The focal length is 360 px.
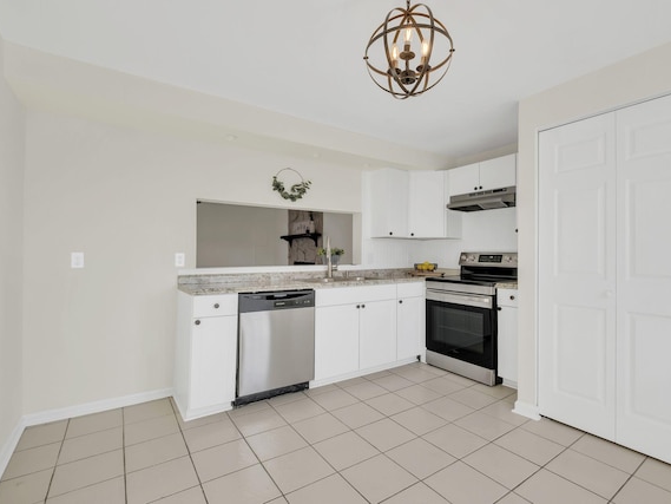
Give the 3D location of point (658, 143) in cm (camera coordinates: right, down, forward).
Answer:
(182, -61, 194)

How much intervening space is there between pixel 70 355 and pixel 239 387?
121cm

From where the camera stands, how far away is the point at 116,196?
277cm

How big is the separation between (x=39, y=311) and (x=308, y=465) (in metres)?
2.10

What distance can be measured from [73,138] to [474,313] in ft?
11.3

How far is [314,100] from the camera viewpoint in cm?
268

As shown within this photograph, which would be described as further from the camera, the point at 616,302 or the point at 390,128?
the point at 390,128

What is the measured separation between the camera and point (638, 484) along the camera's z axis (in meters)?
1.76

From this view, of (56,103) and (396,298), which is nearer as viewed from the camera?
(56,103)

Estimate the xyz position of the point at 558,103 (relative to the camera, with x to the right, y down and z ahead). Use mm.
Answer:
(1518, -1010, 2365)

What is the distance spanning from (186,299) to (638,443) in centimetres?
304

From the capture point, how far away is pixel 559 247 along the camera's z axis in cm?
239

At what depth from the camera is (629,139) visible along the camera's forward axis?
2052 millimetres

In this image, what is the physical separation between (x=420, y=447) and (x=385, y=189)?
259 centimetres

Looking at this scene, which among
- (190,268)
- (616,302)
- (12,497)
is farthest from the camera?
(190,268)

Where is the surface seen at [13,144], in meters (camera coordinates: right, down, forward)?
(-1.93, -0.65, 2.25)

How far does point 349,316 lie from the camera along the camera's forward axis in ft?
10.7

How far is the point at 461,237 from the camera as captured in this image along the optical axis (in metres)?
4.11

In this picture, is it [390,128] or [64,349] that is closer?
[64,349]

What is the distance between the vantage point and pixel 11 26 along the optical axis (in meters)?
1.92

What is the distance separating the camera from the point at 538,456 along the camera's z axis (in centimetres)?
203

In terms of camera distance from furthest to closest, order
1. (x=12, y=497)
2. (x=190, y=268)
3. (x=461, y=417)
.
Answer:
(x=190, y=268) > (x=461, y=417) > (x=12, y=497)

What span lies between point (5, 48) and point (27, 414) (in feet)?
7.43
